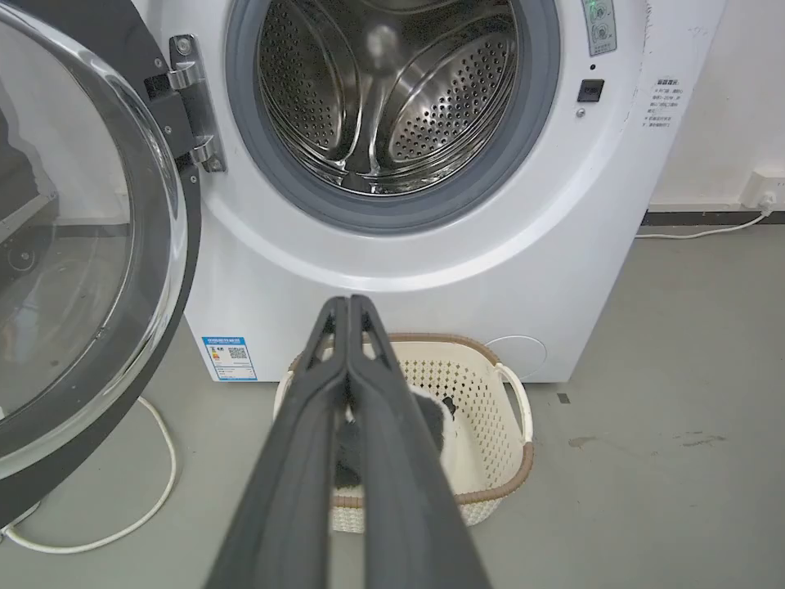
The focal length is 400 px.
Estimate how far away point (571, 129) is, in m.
0.421
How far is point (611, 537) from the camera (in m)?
0.505
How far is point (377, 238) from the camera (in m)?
0.517
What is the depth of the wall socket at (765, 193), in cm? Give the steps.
Actual size: about 10.2 cm
Edge pixels: (758, 208), (778, 169)
Size in the image = sqrt((778 - 758)^2 + (208 - 169)^2) = 44 px
Distance from the camera = focal length * actual size / size in the image = 400 * 10.2 / 44 = 92.7 cm
